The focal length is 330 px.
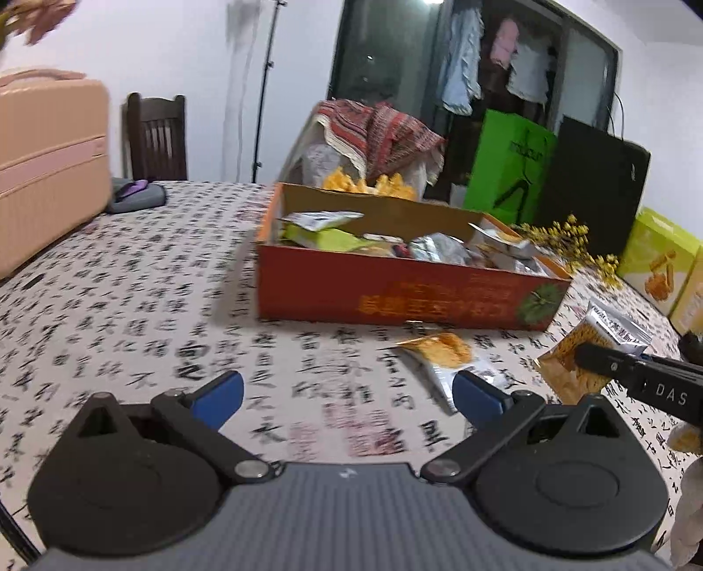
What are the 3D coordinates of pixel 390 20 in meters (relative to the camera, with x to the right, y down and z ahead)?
(0.271, -1.740, 1.556)

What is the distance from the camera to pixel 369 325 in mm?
299

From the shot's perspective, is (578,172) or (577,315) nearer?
(577,315)

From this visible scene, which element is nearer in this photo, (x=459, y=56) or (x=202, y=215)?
(x=202, y=215)

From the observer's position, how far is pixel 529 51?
82.24 inches

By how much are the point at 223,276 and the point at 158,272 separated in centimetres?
7.7

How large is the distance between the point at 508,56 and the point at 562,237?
2513 mm

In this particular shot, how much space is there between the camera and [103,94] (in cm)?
33.5

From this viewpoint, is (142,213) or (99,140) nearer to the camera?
(99,140)

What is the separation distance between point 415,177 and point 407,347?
118.2cm

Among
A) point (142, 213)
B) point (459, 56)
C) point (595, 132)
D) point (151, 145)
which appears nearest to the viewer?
point (142, 213)

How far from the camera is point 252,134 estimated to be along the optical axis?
1.594 m

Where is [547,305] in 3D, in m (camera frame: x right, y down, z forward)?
(0.219, 0.013, 0.316)

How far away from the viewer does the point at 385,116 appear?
1136mm

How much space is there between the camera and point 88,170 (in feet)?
1.182

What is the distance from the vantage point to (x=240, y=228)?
1.510ft

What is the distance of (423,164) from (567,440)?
136.4cm

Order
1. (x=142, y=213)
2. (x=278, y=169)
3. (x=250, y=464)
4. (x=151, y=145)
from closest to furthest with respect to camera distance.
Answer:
(x=250, y=464) → (x=142, y=213) → (x=151, y=145) → (x=278, y=169)

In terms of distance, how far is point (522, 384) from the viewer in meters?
0.253

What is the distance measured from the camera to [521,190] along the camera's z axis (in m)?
0.653

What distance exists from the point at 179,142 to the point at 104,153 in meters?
0.711

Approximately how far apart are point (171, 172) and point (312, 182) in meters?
0.522

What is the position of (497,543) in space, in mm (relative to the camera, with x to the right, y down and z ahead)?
(24, 41, 38)
